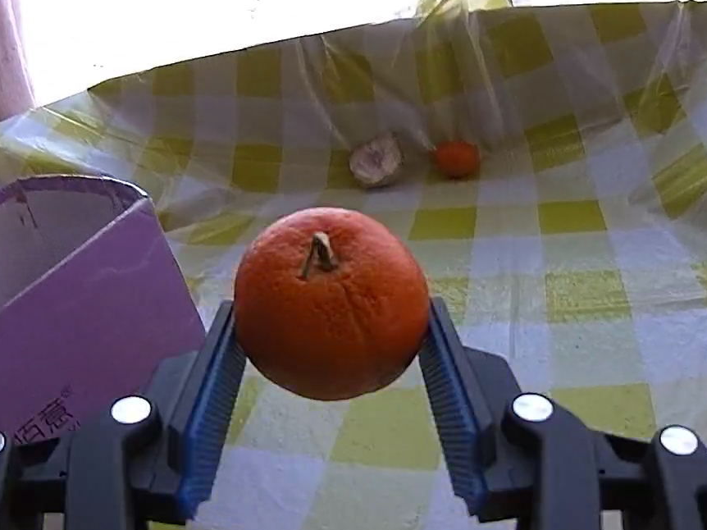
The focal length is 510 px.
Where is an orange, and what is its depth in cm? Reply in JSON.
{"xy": [329, 288], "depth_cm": 9.9}
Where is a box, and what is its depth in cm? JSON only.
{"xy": [70, 266], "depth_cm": 24.5}
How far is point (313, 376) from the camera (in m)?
0.099
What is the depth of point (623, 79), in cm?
45.2
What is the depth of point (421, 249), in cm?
41.5
